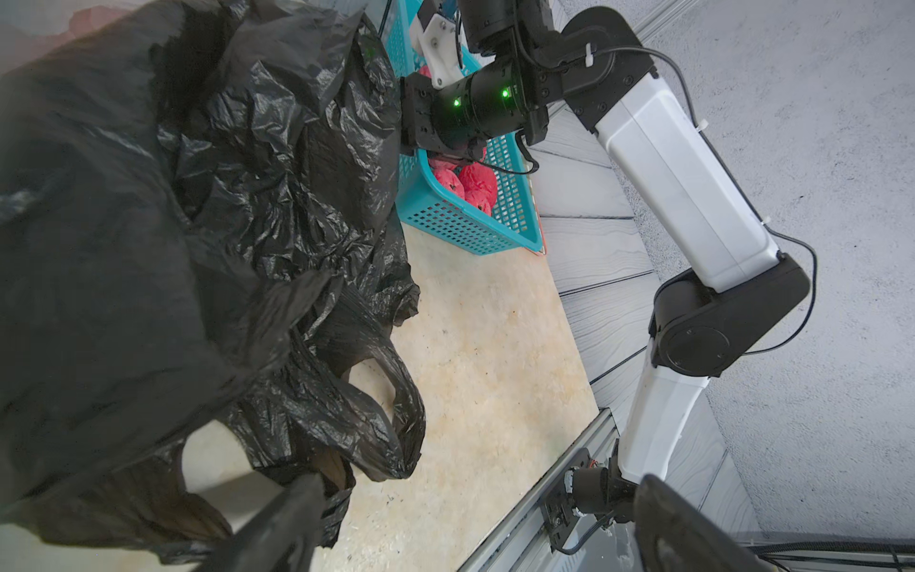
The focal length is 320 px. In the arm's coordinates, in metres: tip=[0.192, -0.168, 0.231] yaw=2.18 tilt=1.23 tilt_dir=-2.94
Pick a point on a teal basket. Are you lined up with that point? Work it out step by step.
Teal basket: at (430, 209)
Going straight down, the gripper lands at: (230, 502)
Gap right in the image: about 0.098 m
Gap up in the image: about 0.295 m
Image right, in the arm's axes = (cos(yaw), sin(yaw)) = (cos(2.18), sin(2.18)) = (-0.572, 0.820)
Image up, in the arm's axes = (-sin(yaw), cos(yaw)) = (-0.820, -0.572)
Move = gap right * image right + gap up * image up = 0.098 * (-0.572, 0.820) + 0.295 * (-0.820, -0.572) = (-0.298, -0.088) m
New position = tip + move = (0.192, -0.168) + (-0.298, -0.088) = (-0.106, -0.256) m
Length of the move = sqrt((-0.298)^2 + (-0.088)^2) = 0.311 m
Lined up (within 0.02 m)? 0.311 >= 0.02, so no
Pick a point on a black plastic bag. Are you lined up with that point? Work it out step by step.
Black plastic bag: at (211, 158)
Going straight down, the gripper lands at: (230, 502)
Gap right in the image: about -0.096 m
Gap up in the image: about 0.175 m
Image right, in the arm's axes = (cos(yaw), sin(yaw)) = (cos(2.18), sin(2.18)) = (-0.572, 0.820)
Image up, in the arm's axes = (-sin(yaw), cos(yaw)) = (-0.820, -0.572)
Move = gap right * image right + gap up * image up = -0.096 * (-0.572, 0.820) + 0.175 * (-0.820, -0.572) = (-0.089, -0.179) m
New position = tip + move = (0.192, -0.168) + (-0.089, -0.179) = (0.103, -0.347) m
Length of the move = sqrt((-0.089)^2 + (-0.179)^2) = 0.200 m
Lined up (within 0.02 m)? 0.200 >= 0.02, so no
